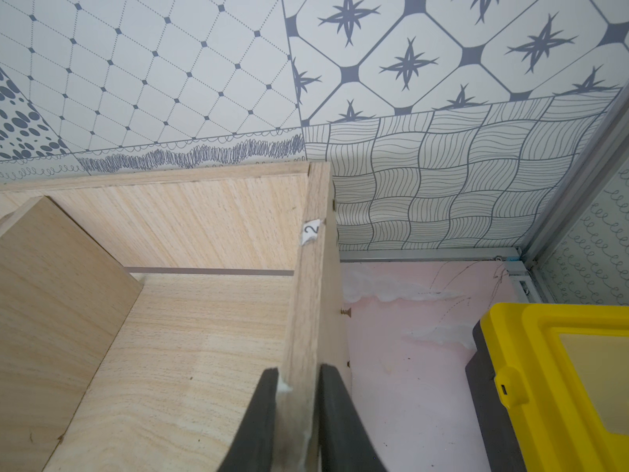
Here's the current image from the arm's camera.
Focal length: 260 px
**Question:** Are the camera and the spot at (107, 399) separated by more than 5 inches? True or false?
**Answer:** true

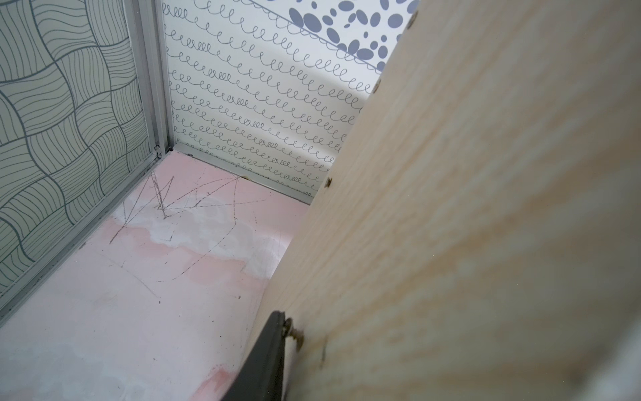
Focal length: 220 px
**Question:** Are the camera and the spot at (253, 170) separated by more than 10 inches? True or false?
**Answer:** true

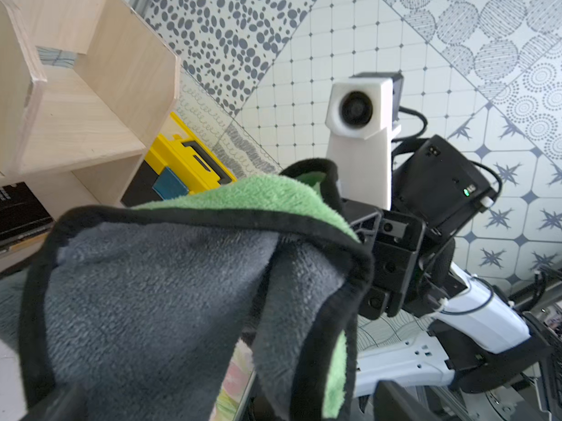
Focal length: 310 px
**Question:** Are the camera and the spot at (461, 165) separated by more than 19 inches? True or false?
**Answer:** false

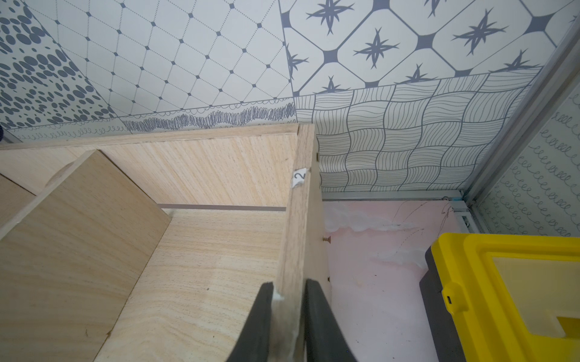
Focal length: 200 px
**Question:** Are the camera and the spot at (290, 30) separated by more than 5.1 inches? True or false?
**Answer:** true

